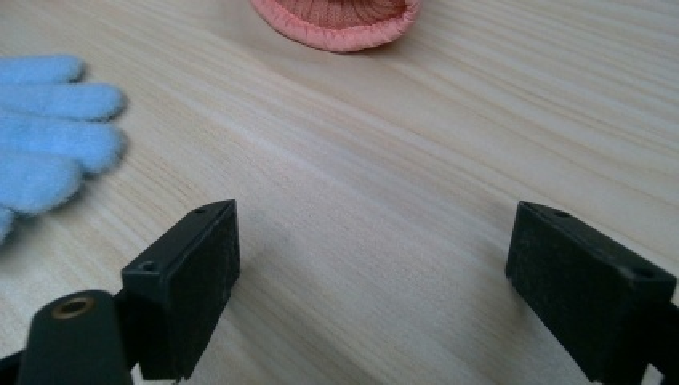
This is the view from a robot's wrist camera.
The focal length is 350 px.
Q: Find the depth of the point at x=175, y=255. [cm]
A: 6.2
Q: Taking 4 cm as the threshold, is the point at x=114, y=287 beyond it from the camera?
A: yes
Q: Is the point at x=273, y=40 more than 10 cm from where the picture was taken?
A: yes
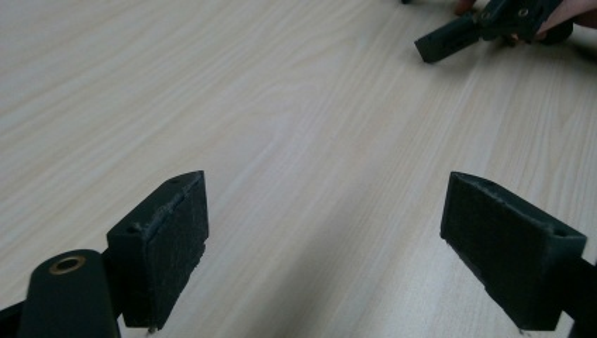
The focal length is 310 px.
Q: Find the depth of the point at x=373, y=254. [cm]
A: 16.1
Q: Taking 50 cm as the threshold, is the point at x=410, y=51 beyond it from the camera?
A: no
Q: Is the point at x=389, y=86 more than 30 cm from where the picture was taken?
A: no
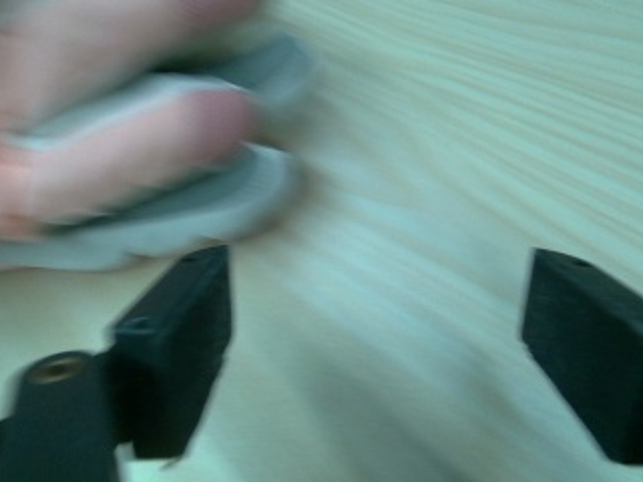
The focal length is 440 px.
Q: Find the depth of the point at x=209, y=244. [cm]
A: 14.7
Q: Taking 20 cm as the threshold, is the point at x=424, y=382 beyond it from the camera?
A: no
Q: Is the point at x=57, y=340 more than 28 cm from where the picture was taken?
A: no
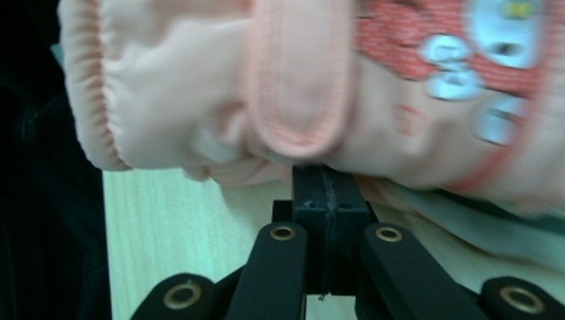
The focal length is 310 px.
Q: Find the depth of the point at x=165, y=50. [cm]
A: 8.0
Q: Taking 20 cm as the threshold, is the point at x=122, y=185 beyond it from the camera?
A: no
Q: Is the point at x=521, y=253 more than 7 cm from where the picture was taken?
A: yes
